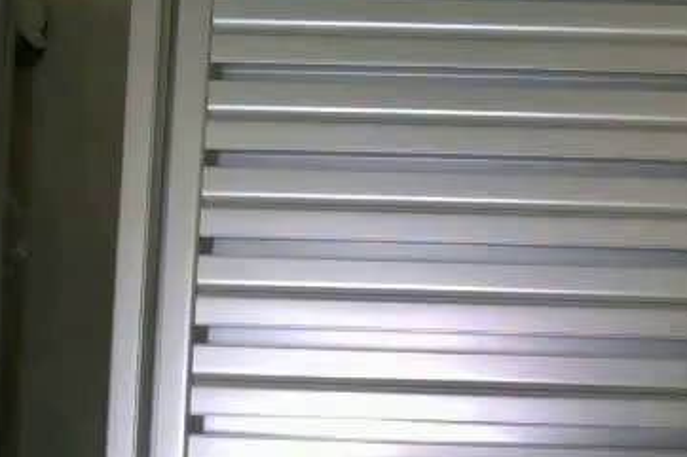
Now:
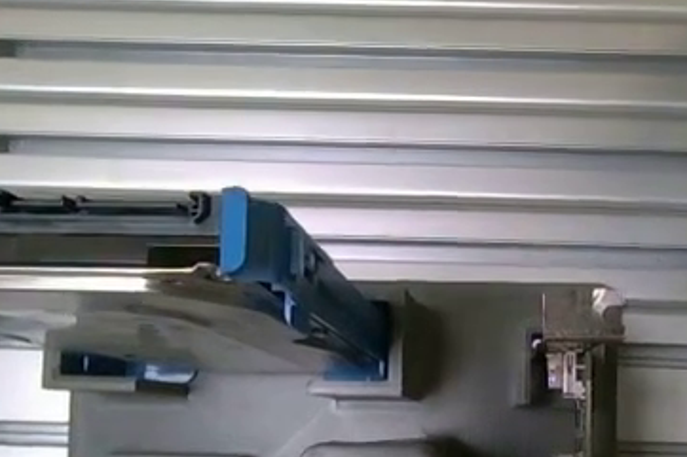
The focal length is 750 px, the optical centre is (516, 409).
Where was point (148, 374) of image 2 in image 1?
out of view
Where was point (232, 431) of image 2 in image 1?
out of view
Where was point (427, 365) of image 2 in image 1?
out of view
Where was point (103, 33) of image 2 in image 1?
[301, 230]
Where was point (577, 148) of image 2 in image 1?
out of view
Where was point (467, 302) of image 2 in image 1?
out of view
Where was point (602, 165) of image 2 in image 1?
out of view
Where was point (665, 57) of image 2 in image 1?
out of view
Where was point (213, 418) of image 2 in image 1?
out of view
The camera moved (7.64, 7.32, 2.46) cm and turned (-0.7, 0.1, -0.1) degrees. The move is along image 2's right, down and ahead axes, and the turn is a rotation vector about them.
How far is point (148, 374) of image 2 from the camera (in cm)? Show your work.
Match in image 1: out of view, so can't triangulate
Estimated depth ≈ 29.0 cm
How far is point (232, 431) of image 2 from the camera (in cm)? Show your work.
Match in image 1: out of view, so can't triangulate
Estimated depth ≈ 29.7 cm
